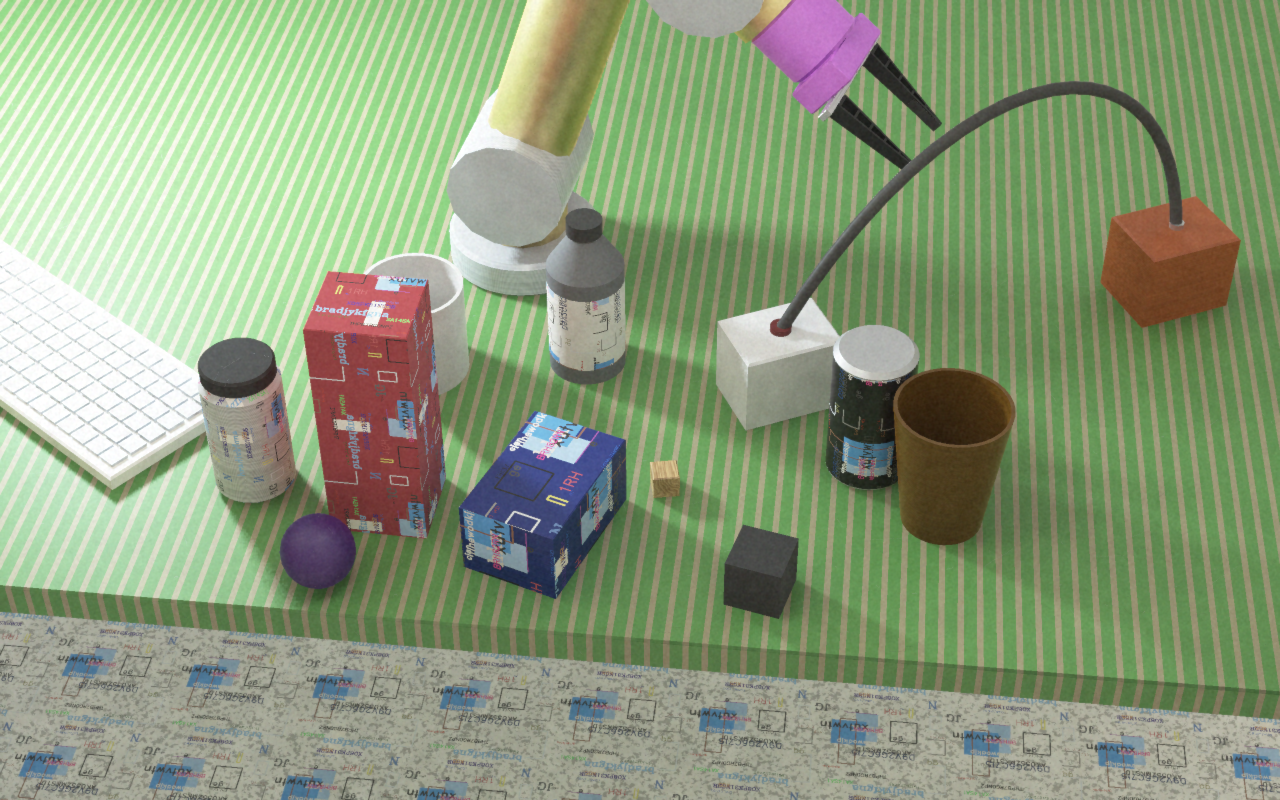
Let me know the depth of the cube at (760,571). Tell me briefly. -> The z-distance from the camera to the cube at (760,571) is 1.54 m.
Let me know the depth of the jar at (246,420). Tell me briefly. -> The z-distance from the camera to the jar at (246,420) is 1.60 m.
Let me know the depth of the bottle at (586,302). Tell me briefly. -> The z-distance from the camera to the bottle at (586,302) is 1.71 m.
